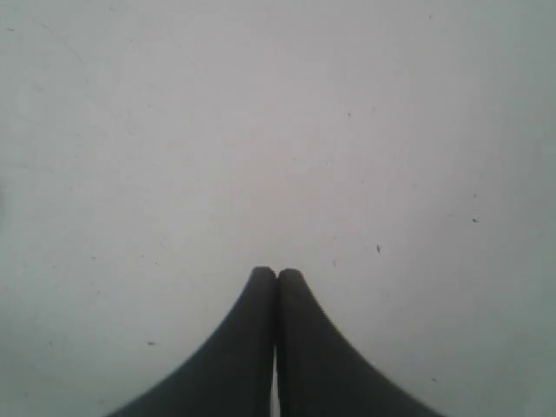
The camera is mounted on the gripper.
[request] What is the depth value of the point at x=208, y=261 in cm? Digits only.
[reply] 30.5
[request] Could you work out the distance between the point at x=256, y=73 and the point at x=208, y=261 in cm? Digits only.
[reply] 13.8
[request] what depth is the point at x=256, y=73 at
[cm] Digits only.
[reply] 30.5
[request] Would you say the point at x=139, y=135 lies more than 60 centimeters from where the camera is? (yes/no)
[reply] No.
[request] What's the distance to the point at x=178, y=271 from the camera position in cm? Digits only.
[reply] 30.3
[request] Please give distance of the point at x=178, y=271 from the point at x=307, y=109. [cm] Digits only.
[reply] 14.8
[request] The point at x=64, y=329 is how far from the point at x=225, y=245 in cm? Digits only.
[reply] 12.3
